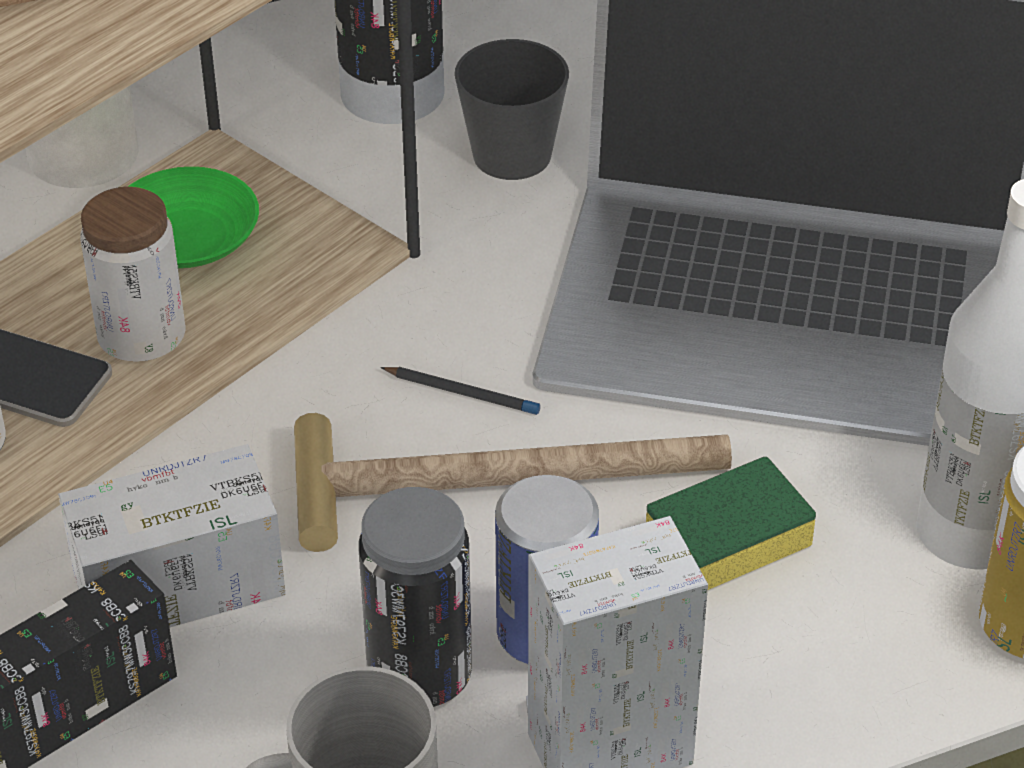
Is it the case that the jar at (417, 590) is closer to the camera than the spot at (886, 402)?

Yes

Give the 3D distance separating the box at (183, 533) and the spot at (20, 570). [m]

0.15

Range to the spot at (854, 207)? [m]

1.88

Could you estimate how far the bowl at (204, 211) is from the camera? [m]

1.90

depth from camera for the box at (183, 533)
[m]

1.55

